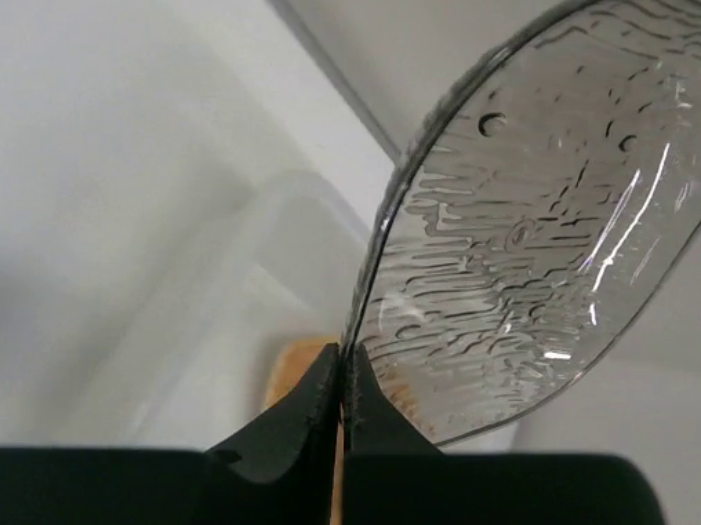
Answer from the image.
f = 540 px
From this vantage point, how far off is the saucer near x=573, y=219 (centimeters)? 14.1 centimeters
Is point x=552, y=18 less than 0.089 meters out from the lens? no
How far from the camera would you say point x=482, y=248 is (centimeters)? 13.9 centimeters
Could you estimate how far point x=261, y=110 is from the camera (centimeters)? 47.3 centimeters
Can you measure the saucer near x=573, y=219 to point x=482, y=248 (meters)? 0.026 meters
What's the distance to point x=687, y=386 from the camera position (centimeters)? 81.4 centimeters
